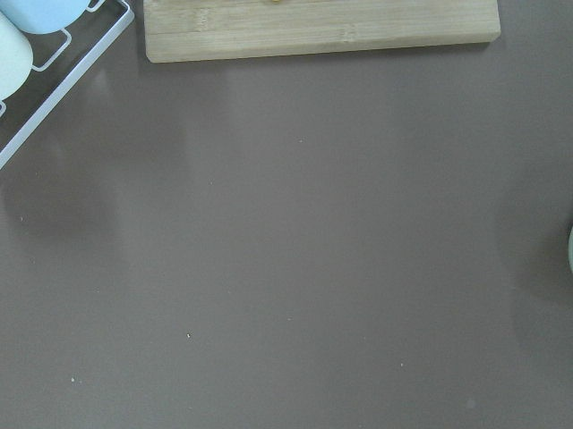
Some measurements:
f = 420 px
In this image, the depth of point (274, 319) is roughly 38.4cm.
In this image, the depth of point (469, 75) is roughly 40.2cm.
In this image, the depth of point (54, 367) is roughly 37.8cm.
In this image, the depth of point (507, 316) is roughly 38.9cm.
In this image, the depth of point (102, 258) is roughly 38.4cm.
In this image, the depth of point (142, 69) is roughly 39.6cm.
